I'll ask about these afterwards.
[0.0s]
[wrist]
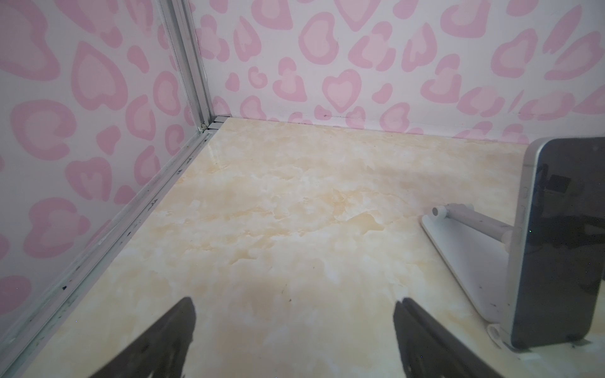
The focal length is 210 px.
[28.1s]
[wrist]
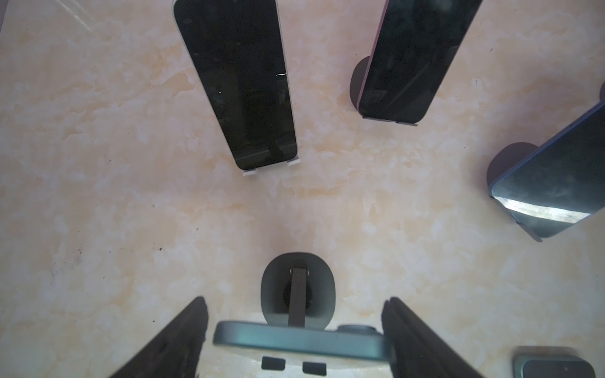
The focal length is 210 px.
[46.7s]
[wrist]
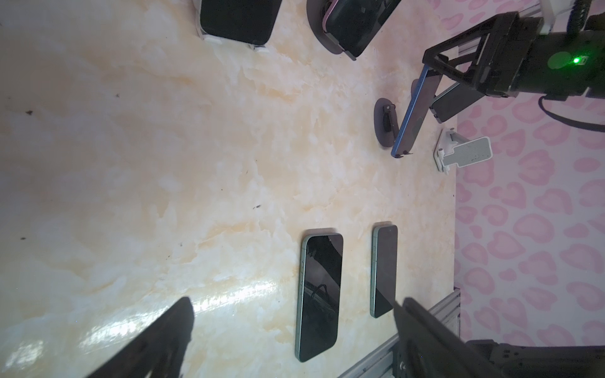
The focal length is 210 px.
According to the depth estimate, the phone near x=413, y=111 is 33.8 centimetres from the camera.
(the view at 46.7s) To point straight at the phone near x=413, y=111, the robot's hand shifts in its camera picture up.
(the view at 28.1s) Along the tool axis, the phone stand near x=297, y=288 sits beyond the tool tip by 8.8 centimetres.
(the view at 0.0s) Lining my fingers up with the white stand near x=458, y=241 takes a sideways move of 18.0 centimetres right.
